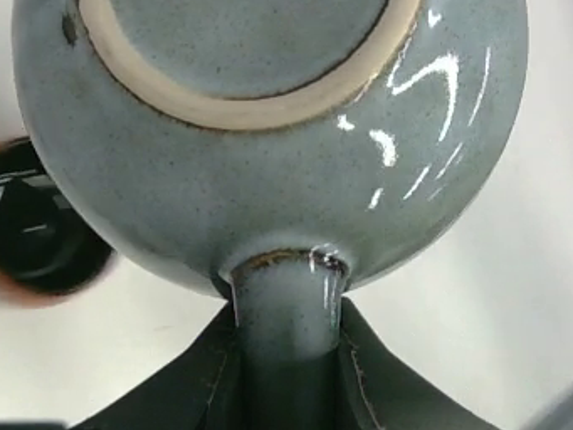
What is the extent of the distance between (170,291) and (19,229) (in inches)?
4.42

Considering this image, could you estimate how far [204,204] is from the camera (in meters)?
0.11

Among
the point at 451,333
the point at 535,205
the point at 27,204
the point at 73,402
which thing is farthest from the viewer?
the point at 535,205

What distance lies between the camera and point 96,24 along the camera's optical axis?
10.0 cm

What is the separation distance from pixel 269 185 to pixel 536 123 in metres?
0.57

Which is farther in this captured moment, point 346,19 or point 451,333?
point 451,333

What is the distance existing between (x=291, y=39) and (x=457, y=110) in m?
0.03

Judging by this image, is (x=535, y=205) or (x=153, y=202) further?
(x=535, y=205)

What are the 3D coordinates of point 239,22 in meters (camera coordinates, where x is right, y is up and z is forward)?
(-0.007, 0.029, 0.099)

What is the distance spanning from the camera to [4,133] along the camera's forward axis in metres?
0.34

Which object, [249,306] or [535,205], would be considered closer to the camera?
[249,306]

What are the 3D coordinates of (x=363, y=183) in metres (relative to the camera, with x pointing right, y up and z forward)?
(0.012, 0.005, 0.105)

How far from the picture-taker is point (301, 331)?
11.0 cm

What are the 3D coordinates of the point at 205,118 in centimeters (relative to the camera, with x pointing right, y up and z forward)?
(-1.2, 1.4, 9.9)

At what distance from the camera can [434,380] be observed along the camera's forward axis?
9.4 centimetres

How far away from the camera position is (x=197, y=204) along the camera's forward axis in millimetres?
106

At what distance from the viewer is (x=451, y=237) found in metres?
0.53

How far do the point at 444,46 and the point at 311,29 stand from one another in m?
0.02

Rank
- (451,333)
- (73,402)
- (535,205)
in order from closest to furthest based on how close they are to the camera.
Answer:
(73,402), (451,333), (535,205)

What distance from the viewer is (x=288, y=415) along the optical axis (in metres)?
0.11

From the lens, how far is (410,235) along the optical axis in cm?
11.5

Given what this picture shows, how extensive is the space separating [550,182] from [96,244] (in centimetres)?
45.8
